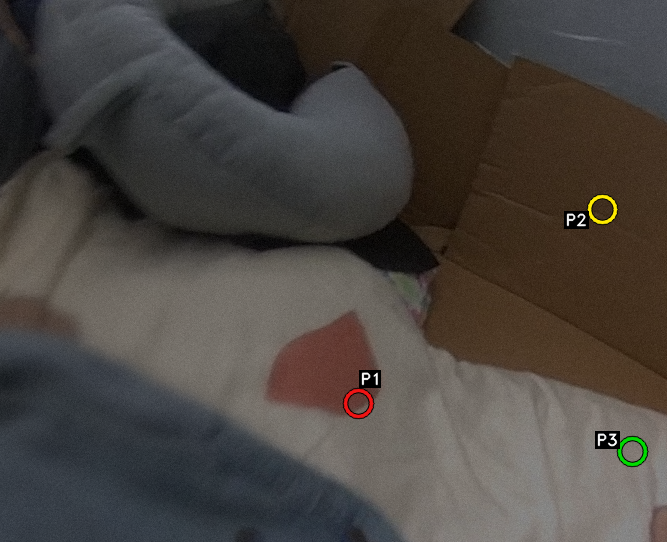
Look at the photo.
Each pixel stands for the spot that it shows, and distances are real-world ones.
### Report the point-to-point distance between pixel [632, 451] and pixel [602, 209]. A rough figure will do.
~9 inches.

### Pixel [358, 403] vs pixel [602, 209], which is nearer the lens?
Pixel [358, 403].

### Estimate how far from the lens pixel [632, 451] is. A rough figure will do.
~15 inches.

